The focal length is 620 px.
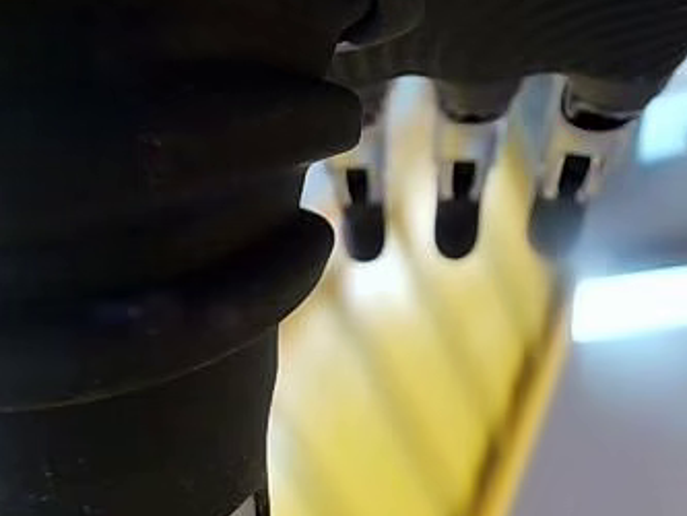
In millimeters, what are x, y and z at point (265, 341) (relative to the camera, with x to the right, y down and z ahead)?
(-10, 11, 79)

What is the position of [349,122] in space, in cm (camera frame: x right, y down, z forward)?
(0.1, -1.6, 7.8)

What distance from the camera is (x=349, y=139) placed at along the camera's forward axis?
8.0 centimetres

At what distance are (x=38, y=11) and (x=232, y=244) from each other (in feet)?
0.09

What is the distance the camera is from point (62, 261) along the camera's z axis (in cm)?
5.8

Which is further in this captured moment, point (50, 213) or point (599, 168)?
point (599, 168)

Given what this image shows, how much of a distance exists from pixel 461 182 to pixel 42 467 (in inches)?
4.84

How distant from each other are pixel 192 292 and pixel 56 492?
0.03m

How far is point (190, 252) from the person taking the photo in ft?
0.21

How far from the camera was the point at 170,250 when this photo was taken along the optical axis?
0.202ft

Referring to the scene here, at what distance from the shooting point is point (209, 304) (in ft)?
0.21

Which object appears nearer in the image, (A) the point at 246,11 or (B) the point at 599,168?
(A) the point at 246,11

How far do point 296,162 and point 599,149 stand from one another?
0.09 m

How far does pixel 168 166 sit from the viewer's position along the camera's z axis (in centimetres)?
5.5

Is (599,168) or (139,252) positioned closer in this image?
(139,252)

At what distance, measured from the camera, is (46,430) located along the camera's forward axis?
7.0 centimetres

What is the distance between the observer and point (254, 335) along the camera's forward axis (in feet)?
0.23

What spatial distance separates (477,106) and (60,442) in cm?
9.2

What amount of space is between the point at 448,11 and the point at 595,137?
0.06m

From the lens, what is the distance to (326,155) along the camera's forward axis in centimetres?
7.6

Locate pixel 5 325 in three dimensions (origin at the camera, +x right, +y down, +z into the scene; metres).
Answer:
(-0.032, 0.006, 0.060)
